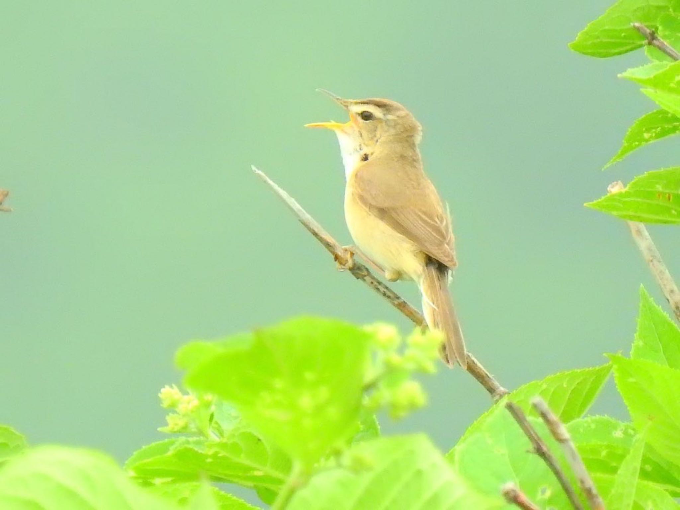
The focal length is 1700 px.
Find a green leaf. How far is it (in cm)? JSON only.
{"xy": [293, 383], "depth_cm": 57.2}
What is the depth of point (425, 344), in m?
0.575
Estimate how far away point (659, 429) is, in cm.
66.9
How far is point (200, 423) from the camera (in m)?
0.688
